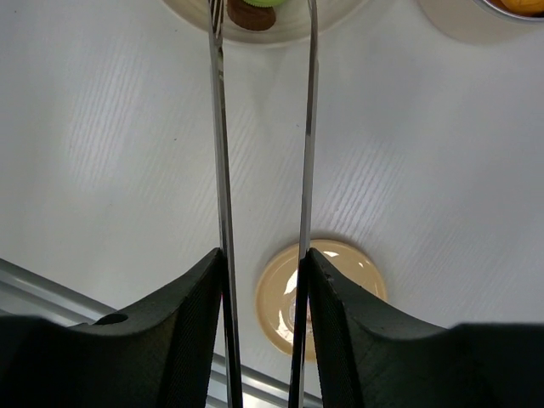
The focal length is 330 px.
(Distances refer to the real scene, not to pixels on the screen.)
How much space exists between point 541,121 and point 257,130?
0.223m

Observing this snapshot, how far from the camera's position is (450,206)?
10.96 inches

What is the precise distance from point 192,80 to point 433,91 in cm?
18.9

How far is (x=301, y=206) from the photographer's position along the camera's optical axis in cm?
28.4

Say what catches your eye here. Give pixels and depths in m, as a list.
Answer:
- lid [270,297]: 0.298 m
- dark brown bite [251,15]: 0.233 m

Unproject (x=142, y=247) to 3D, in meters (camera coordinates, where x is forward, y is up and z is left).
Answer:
(0.300, -0.037, 0.117)

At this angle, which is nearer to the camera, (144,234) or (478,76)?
(478,76)

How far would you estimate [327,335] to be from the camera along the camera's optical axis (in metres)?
0.091

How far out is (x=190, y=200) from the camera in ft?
0.942

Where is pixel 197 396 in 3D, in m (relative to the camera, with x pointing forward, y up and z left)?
(0.089, -0.051, 0.020)

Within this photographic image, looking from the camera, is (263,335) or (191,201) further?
(263,335)

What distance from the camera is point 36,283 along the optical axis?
0.313 metres

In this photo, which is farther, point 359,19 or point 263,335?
point 263,335

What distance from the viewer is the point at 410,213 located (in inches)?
11.08

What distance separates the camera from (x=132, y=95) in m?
0.267

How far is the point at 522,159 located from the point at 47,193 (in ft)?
1.321

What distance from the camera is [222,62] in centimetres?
25.8

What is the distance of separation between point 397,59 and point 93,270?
1.044ft
